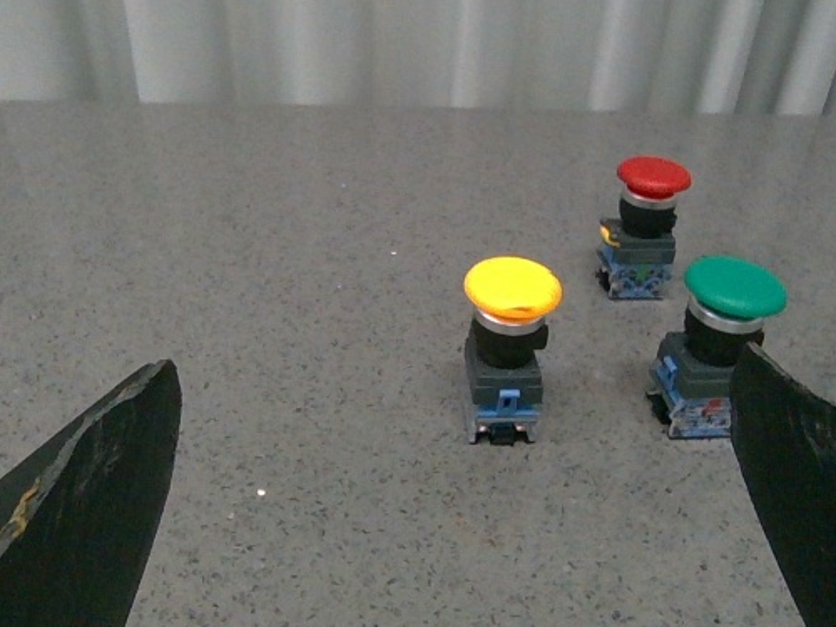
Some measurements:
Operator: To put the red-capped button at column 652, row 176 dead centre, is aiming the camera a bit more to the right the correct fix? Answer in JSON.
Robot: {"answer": "yes"}
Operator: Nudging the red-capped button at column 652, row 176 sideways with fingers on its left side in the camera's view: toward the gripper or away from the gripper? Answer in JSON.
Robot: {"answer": "away from the gripper"}
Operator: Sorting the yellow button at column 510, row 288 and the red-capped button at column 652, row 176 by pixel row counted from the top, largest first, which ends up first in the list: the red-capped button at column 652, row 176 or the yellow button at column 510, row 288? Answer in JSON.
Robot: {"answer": "the yellow button"}
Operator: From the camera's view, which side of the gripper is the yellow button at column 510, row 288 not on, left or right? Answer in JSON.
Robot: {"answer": "left"}
